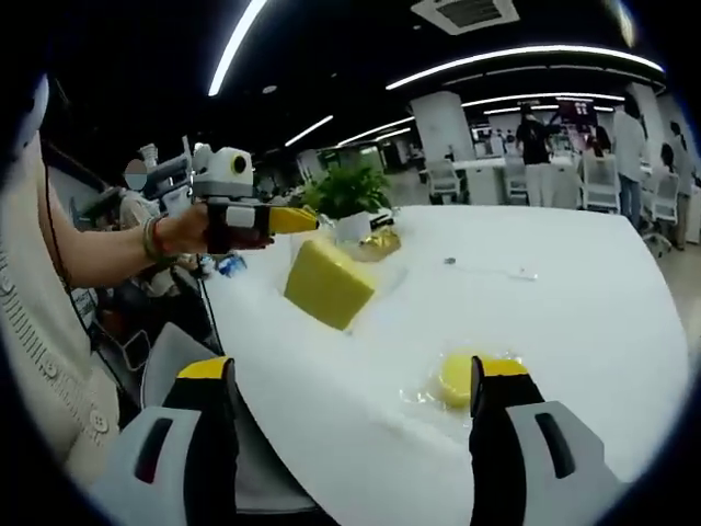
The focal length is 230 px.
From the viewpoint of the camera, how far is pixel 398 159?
523.1 cm

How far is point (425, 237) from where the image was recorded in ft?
2.77

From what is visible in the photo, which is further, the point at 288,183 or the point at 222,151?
the point at 288,183

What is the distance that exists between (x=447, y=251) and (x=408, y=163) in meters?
5.17

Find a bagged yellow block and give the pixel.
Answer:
[329, 284]

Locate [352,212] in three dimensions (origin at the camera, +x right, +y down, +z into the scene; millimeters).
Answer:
(-1, -184, 894)

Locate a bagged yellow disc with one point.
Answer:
(452,378)

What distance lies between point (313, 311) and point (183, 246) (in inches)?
7.68

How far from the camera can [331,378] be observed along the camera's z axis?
14.44 inches

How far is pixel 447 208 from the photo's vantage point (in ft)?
3.67

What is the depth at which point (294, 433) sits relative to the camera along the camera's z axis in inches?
10.66

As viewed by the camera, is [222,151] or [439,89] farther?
[439,89]

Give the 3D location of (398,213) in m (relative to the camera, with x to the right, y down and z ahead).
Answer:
(0.257, -0.258, 1.265)

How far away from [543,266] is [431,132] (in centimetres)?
534.3

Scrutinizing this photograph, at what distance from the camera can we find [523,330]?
1.031ft

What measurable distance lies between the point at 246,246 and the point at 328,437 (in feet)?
0.95

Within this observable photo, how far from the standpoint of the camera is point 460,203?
124.28 inches

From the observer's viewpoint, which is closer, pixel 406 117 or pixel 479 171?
pixel 479 171

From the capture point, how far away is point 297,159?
5.42 m
